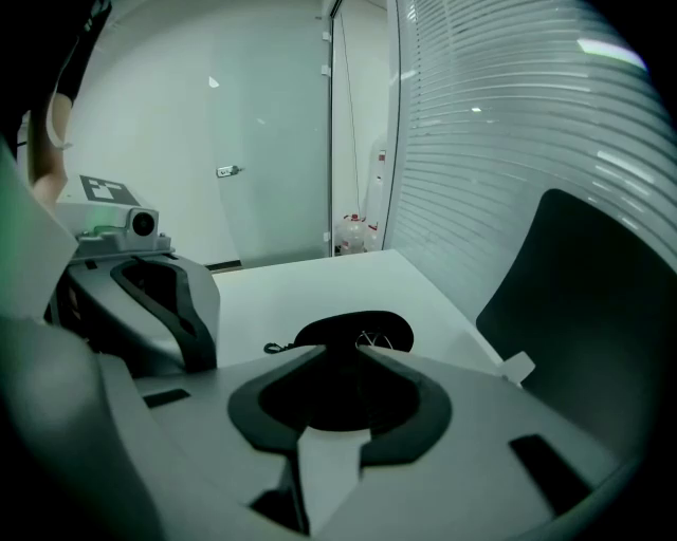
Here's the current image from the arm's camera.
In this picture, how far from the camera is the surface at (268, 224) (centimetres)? 123.5
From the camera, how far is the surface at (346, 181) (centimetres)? 140.0
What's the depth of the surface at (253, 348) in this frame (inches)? 8.8
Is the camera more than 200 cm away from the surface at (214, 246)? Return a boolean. False
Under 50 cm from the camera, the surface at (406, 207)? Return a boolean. True
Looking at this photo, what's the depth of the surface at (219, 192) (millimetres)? 998
